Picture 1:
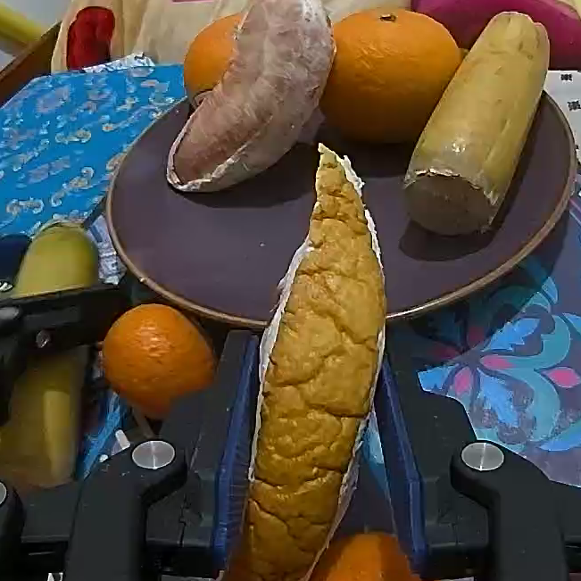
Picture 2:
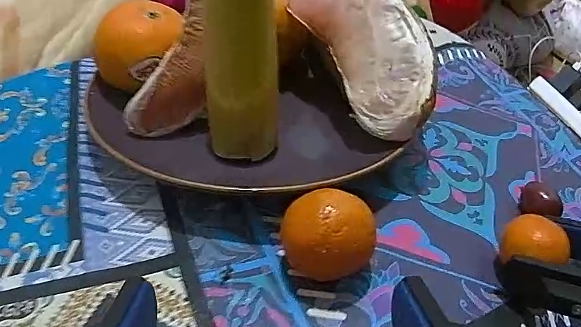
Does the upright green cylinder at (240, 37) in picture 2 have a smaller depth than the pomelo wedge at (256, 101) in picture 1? yes
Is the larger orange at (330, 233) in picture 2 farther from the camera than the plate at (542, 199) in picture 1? no
